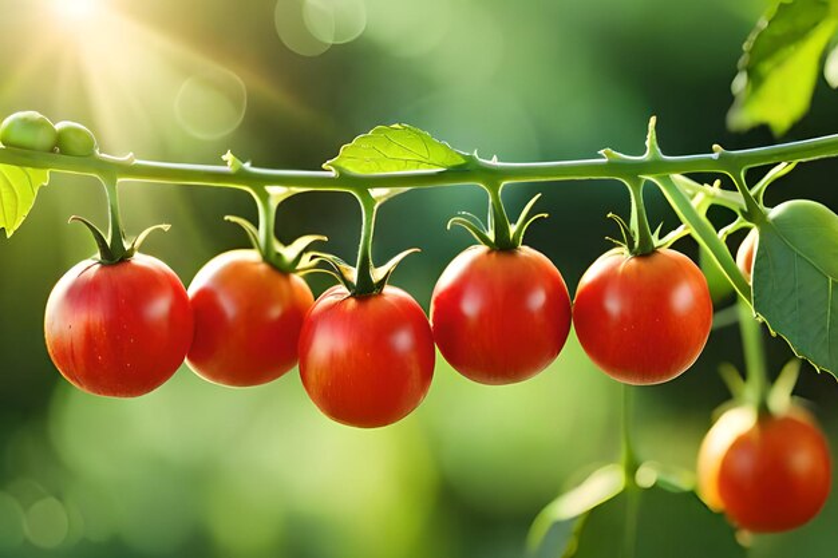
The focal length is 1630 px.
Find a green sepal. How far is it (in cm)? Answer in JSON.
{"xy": [351, 272], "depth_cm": 33.3}
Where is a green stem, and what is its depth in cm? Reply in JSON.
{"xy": [704, 234], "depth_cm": 31.9}
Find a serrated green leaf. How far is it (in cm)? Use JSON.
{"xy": [394, 153], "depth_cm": 31.4}
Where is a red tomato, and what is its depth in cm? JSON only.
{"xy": [118, 325], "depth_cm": 32.6}
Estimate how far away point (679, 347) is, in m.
0.324
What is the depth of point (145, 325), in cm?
32.7
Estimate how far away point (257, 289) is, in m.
0.345
